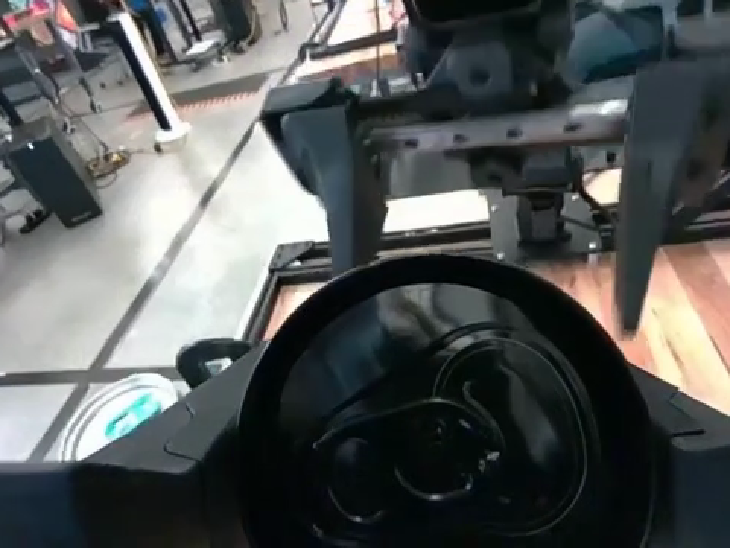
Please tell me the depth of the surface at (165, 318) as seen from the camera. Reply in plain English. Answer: The distance between the camera and the surface at (165, 318) comes out to 2.25m.
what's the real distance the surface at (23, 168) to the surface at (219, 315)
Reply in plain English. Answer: The estimated distance from the surface at (219, 315) to the surface at (23, 168) is 2.00m.
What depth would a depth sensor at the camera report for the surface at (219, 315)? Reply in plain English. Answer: The surface at (219, 315) has a depth from the camera of 2.17m.
